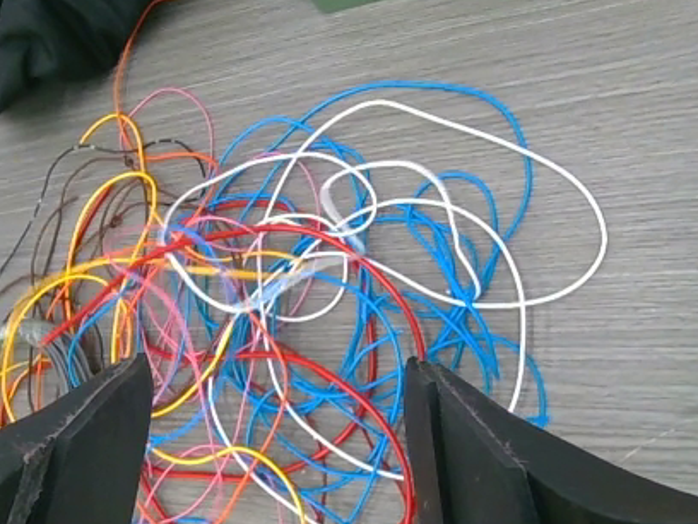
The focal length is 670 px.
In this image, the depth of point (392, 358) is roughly 31.5 cm.
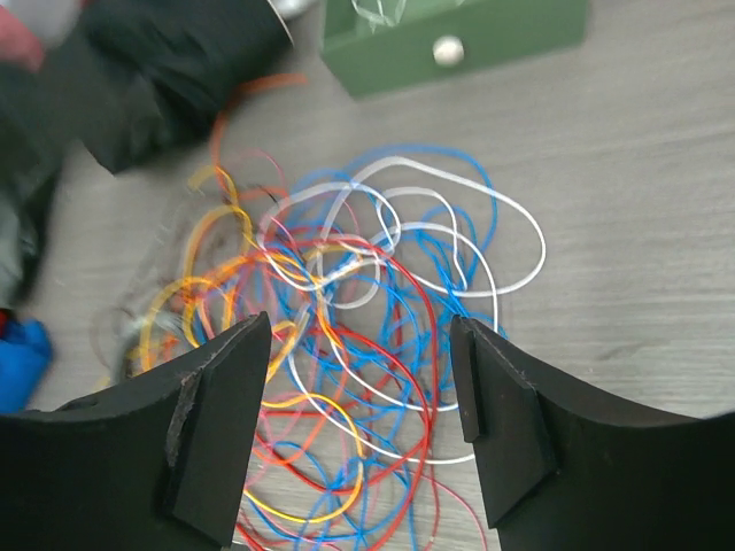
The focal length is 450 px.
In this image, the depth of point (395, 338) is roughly 32.4 cm.
